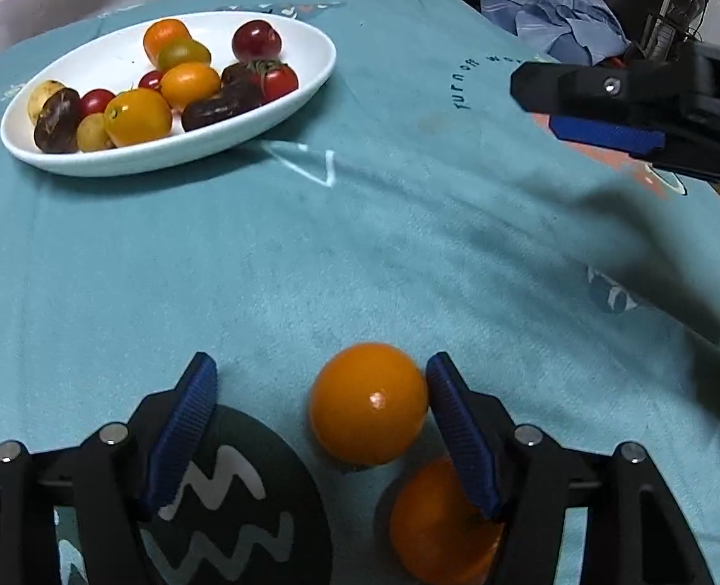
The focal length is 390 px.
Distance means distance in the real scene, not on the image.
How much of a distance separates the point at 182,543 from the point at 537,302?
0.168 metres

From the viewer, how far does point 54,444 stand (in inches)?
3.98

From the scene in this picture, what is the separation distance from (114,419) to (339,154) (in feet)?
0.563

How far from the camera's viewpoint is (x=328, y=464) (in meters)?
0.118

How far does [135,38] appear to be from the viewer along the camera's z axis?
26.3cm

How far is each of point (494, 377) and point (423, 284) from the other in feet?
0.160

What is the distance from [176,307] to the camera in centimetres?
14.1

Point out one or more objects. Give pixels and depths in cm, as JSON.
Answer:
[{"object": "white oval plate", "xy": [168, 161], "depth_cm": 16.6}, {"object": "orange", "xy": [367, 403], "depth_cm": 10.4}]

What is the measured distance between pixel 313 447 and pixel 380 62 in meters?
0.291

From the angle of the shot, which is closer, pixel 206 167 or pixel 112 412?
pixel 112 412

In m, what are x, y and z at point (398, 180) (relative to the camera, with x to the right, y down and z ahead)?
(0.021, -0.059, 0.197)

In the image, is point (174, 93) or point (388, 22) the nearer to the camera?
point (174, 93)

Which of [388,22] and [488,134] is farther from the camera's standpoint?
[388,22]

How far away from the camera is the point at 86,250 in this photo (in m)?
0.148

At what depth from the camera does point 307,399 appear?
0.129m

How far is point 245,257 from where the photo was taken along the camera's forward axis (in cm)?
15.9

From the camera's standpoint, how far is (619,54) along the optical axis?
2.406ft

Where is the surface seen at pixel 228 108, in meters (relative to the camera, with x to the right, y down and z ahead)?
(-0.068, -0.096, 0.176)
